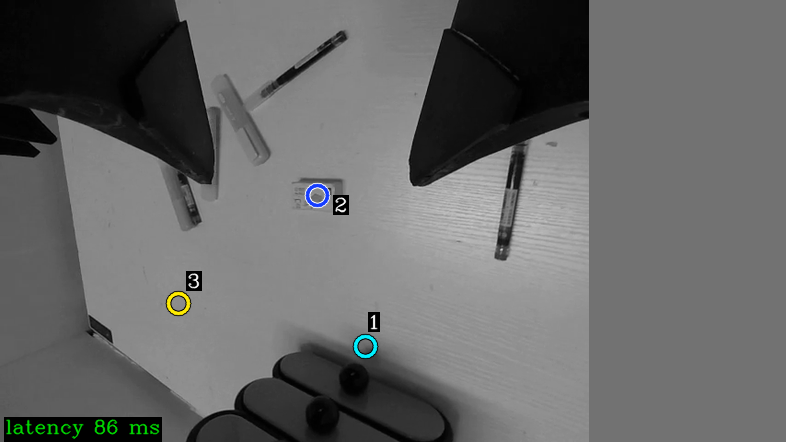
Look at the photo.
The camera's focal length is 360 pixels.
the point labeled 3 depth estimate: 60.0 cm.
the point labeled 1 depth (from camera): 39.3 cm.
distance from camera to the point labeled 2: 37.3 cm.
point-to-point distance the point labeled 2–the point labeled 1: 17.3 cm.
